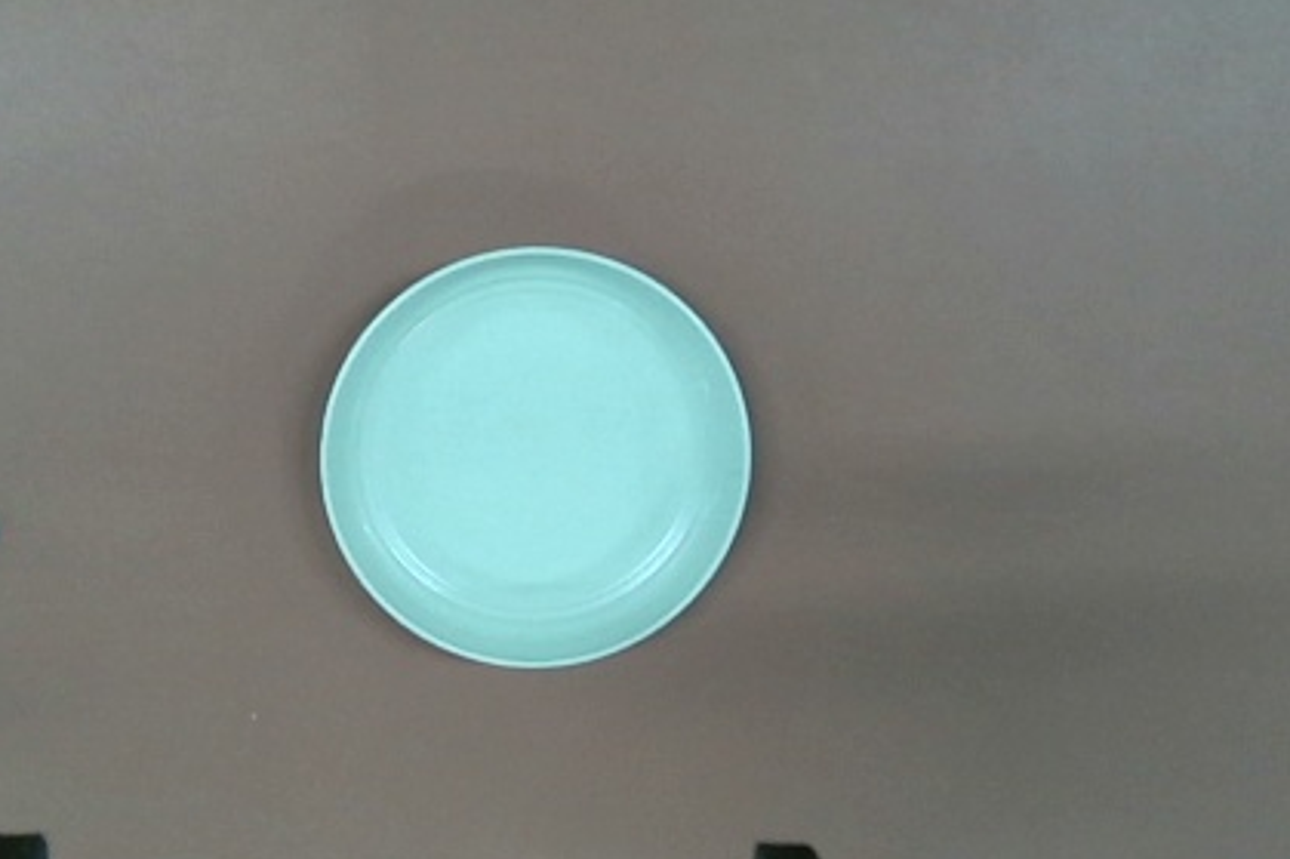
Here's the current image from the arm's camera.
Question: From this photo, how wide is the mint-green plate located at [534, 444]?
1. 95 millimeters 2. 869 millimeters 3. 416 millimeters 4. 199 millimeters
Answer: 4

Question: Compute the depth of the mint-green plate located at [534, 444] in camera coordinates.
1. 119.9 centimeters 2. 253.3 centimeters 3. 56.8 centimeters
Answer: 3

